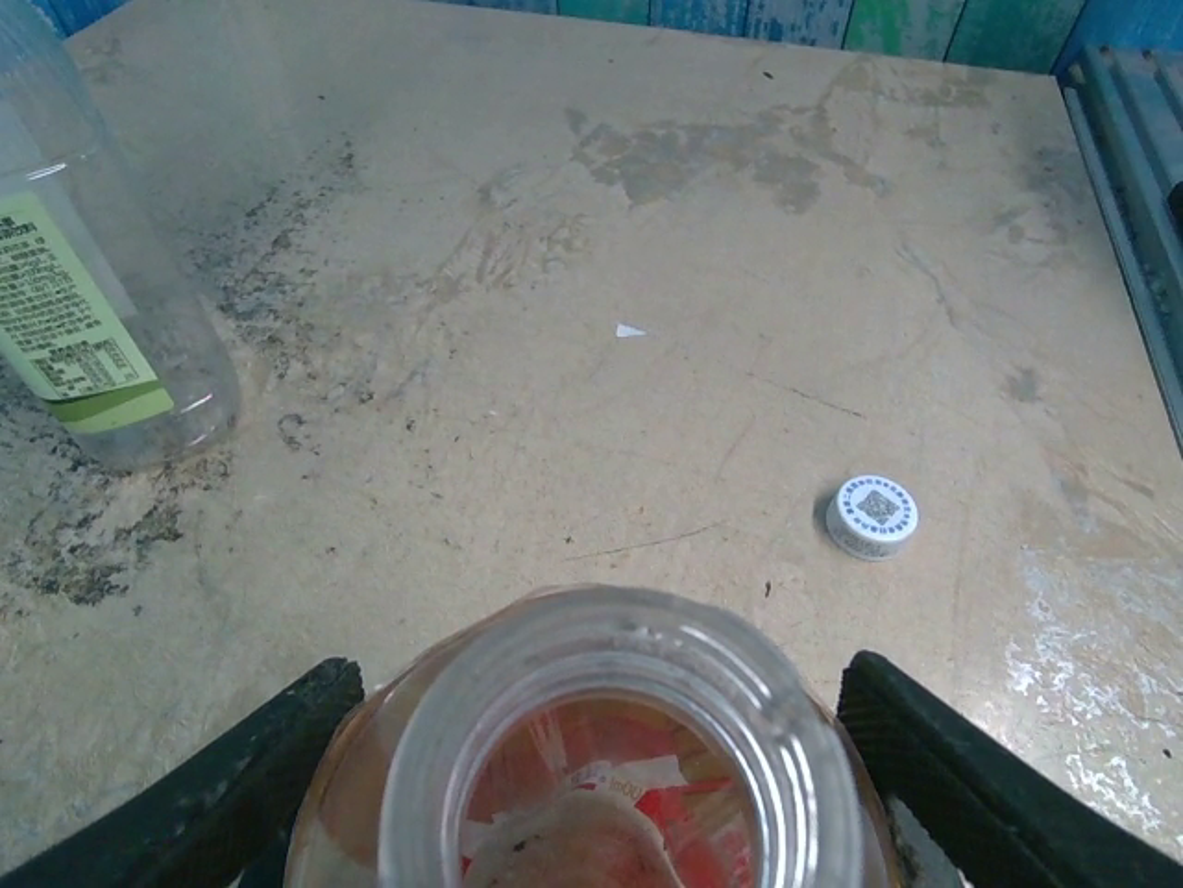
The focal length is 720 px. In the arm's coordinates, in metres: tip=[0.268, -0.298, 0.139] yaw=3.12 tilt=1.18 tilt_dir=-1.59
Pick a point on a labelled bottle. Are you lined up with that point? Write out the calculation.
Labelled bottle: at (605, 735)
Spot straight below the gripper: (599, 695)
Error right in the image ≈ 0.000 m
Error up in the image ≈ -0.011 m
Image right, in the arm's axes = (cos(yaw), sin(yaw)) = (cos(3.12), sin(3.12)) = (-1.000, 0.022)
Image up, in the arm's axes = (-sin(yaw), cos(yaw)) = (-0.022, -1.000)
Move = error right × image right + error up × image up = 0.000 × (-1.000, 0.022) + (-0.011) × (-0.022, -1.000) = (0.000, 0.011) m
New position = tip + move = (0.268, -0.298) + (0.000, 0.011) = (0.268, -0.287) m
Length of the move = √(0.000² + 0.011²) = 0.011 m
Lined up (within 0.02 m)? 0.011 < 0.02, so yes
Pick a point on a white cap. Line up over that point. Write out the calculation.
White cap: at (873, 517)
Spot straight below the gripper: (599, 695)
Error right in the image ≈ 0.096 m
Error up in the image ≈ 0.110 m
Image right, in the arm's axes = (cos(yaw), sin(yaw)) = (cos(3.12), sin(3.12)) = (-1.000, 0.022)
Image up, in the arm's axes = (-sin(yaw), cos(yaw)) = (-0.022, -1.000)
Move = error right × image right + error up × image up = 0.096 × (-1.000, 0.022) + 0.110 × (-0.022, -1.000) = (-0.098, -0.108) m
New position = tip + move = (0.268, -0.298) + (-0.098, -0.108) = (0.170, -0.406) m
Length of the move = √((-0.098)² + (-0.108)²) = 0.146 m
Lined up to begin with (within 0.02 m)? 0.146 ≥ 0.02, so no
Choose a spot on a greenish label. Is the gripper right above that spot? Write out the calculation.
Greenish label: at (67, 343)
Spot straight below the gripper: (599, 695)
Error right in the image ≈ -0.168 m
Error up in the image ≈ 0.133 m
Image right, in the arm's axes = (cos(yaw), sin(yaw)) = (cos(3.12), sin(3.12)) = (-1.000, 0.022)
Image up, in the arm's axes = (-sin(yaw), cos(yaw)) = (-0.022, -1.000)
Move = error right × image right + error up × image up = -0.168 × (-1.000, 0.022) + 0.133 × (-0.022, -1.000) = (0.165, -0.137) m
New position = tip + move = (0.268, -0.298) + (0.165, -0.137) = (0.433, -0.435) m
Length of the move = √(0.165² + (-0.137)²) = 0.214 m
Lined up (within 0.02 m)? 0.214 ≥ 0.02, so no
